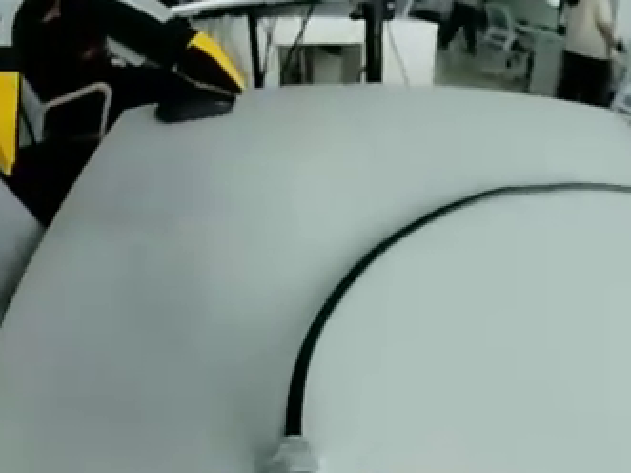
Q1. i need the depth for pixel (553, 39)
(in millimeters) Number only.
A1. 3148

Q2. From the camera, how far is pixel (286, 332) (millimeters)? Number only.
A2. 193

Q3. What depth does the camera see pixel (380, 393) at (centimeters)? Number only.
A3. 16.5

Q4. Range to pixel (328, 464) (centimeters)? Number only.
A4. 13.7

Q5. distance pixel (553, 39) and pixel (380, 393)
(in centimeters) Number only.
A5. 431.7

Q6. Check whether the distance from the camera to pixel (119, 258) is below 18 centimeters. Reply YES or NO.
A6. NO

